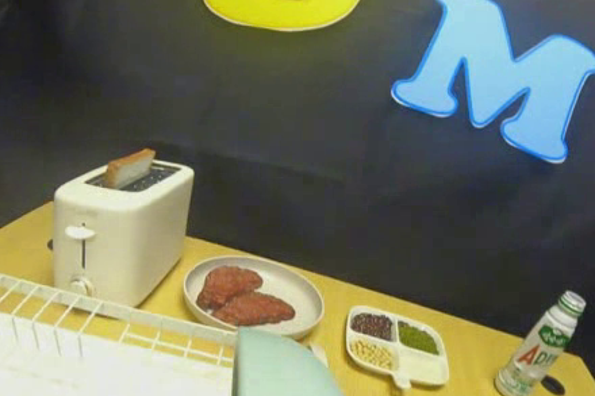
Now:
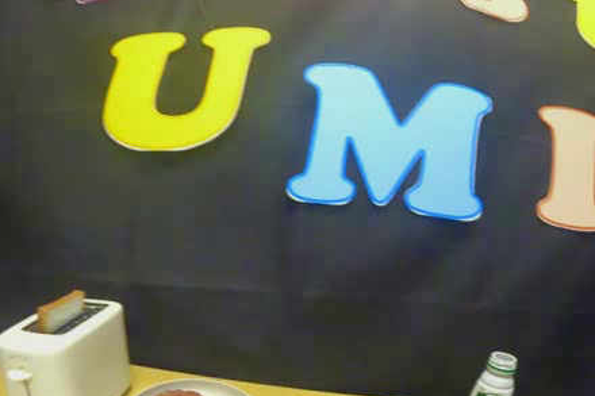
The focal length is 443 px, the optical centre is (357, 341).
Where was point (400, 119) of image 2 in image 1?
[515, 56]
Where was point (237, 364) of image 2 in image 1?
[297, 251]
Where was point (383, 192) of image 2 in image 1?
[482, 115]
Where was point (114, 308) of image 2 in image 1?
[186, 173]
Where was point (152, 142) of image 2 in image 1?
[254, 18]
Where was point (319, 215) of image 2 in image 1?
[415, 122]
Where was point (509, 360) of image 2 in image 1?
[579, 301]
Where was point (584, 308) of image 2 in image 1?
out of view
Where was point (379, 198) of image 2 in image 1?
[477, 119]
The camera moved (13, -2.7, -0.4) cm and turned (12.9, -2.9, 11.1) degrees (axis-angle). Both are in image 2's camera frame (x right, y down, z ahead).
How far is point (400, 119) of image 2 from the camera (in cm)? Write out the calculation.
Match in image 1: (515, 56)
Lens distortion: too large to triangulate
Depth ≈ 68.7 cm
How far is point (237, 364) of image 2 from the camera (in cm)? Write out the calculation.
Match in image 1: (297, 251)
Lens distortion: too large to triangulate
Depth ≈ 81.1 cm
